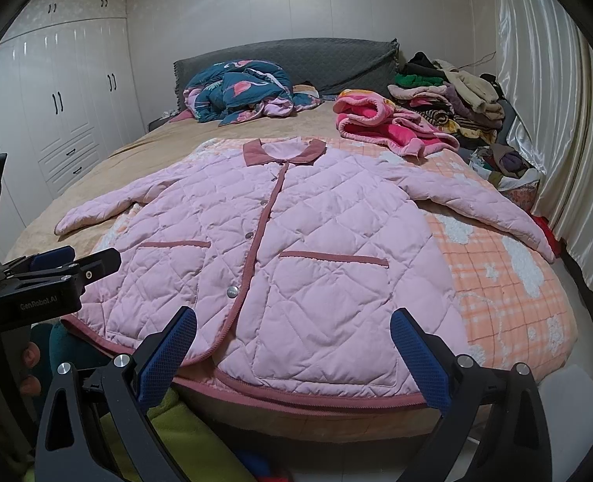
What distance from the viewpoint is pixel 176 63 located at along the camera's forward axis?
5.722 feet

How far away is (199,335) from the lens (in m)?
0.240

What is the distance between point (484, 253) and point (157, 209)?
62.8 centimetres

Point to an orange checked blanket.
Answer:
(502, 292)

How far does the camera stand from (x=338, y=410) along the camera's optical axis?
7.60 inches

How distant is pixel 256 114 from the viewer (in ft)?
3.958

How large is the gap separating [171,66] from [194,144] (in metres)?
2.010

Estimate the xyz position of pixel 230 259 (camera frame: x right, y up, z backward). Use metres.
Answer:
(-0.088, -0.024, -0.312)

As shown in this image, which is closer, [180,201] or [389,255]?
[389,255]

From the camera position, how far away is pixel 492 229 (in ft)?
1.195

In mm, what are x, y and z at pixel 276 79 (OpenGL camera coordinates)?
(-133, 1117, -1380)

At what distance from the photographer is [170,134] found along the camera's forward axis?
127.0cm

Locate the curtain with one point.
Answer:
(549, 124)

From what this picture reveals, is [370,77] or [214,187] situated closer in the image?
[214,187]

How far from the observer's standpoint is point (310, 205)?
40.8 cm

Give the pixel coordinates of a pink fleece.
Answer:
[377, 124]

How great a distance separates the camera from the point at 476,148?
51.18 inches

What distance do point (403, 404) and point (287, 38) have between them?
259.4cm

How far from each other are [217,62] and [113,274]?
2.317 m

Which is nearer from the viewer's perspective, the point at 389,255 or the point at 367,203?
the point at 389,255
